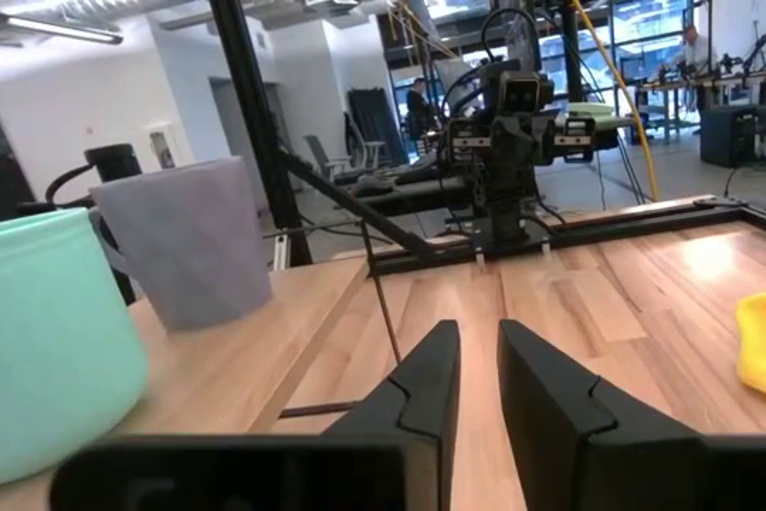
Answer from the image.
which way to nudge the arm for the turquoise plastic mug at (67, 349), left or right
Left.
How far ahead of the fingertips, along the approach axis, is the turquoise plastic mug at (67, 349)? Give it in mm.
50 millimeters.
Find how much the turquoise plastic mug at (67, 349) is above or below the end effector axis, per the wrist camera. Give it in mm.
Down 34 millimeters.
